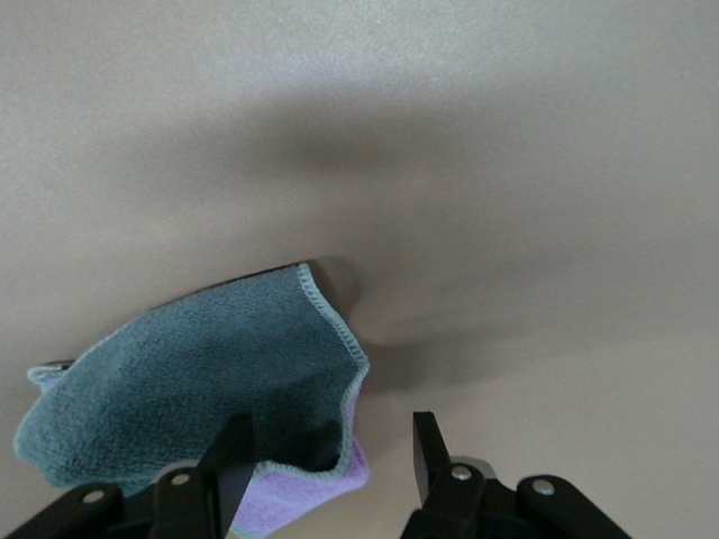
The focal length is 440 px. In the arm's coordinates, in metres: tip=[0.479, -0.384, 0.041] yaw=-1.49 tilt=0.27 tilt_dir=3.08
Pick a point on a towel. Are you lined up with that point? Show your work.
Towel: pixel (255, 345)
Spot straight below the gripper: (338, 391)
Error right in the picture ≈ -0.036 m
Error up in the picture ≈ 0.018 m
Picture right, in the arm's axes = (cos(yaw), sin(yaw)) = (cos(-1.49), sin(-1.49)) = (0.081, -0.997)
Picture up, in the arm's axes = (-sin(yaw), cos(yaw)) = (0.997, 0.081)
Move = error right × picture right + error up × picture up = -0.036 × (0.081, -0.997) + 0.018 × (0.997, 0.081) = (0.015, 0.037) m
New position = tip + move = (0.479, -0.384) + (0.015, 0.037) = (0.494, -0.347) m
Distance to move = √(0.015² + 0.037²) = 0.040 m
Lined up (within 0.02 m)? 0.040 ≥ 0.02, so no
